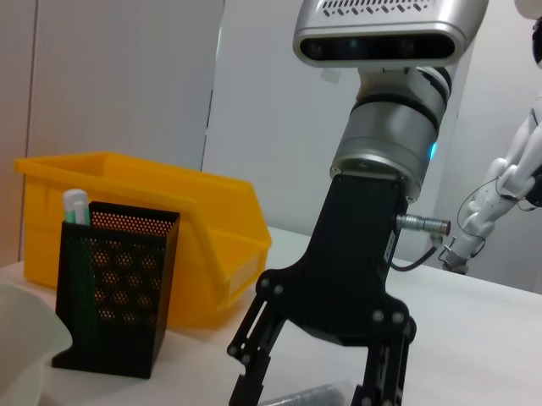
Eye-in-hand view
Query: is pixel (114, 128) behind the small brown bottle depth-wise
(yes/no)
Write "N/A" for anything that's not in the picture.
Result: N/A
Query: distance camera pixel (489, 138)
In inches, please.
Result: 93.5 inches.
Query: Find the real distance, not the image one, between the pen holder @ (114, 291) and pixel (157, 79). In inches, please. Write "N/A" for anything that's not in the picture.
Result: 17.3 inches.
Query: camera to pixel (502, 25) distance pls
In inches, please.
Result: 89.8 inches.
